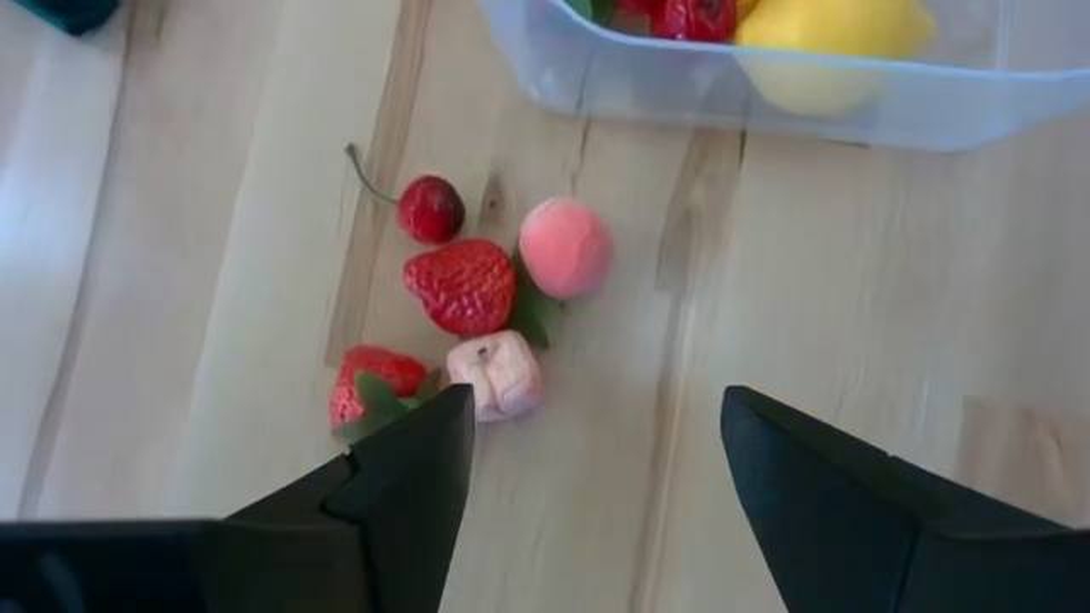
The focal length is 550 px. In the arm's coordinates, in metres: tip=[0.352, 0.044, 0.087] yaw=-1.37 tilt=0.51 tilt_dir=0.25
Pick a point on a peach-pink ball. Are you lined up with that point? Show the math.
Peach-pink ball: at (566, 247)
Where the gripper would land: (586, 407)
Error right in the image ≈ -0.007 m
Error up in the image ≈ 0.048 m
Image right, in the arm's axes = (cos(yaw), sin(yaw)) = (cos(-1.37), sin(-1.37)) = (0.199, -0.980)
Image up, in the arm's axes = (-sin(yaw), cos(yaw)) = (0.980, 0.199)
Move = error right · image right + error up · image up = -0.007 · (0.199, -0.980) + 0.048 · (0.980, 0.199) = (0.046, 0.016) m
New position = tip + move = (0.352, 0.044) + (0.046, 0.016) = (0.398, 0.060) m
Length of the move = √(0.046² + 0.016²) = 0.049 m
Lined up (within 0.02 m)? 0.049 ≥ 0.02, so no
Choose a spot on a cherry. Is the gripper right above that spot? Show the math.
Cherry: at (431, 208)
Where the gripper would land: (586, 407)
Error right in the image ≈ -0.050 m
Error up in the image ≈ 0.063 m
Image right, in the arm's axes = (cos(yaw), sin(yaw)) = (cos(-1.37), sin(-1.37)) = (0.199, -0.980)
Image up, in the arm's axes = (-sin(yaw), cos(yaw)) = (0.980, 0.199)
Move = error right · image right + error up · image up = -0.050 · (0.199, -0.980) + 0.063 · (0.980, 0.199) = (0.052, 0.062) m
New position = tip + move = (0.352, 0.044) + (0.052, 0.062) = (0.404, 0.106) m
Length of the move = √(0.052² + 0.062²) = 0.081 m
Lined up (within 0.02 m)? 0.081 ≥ 0.02, so no
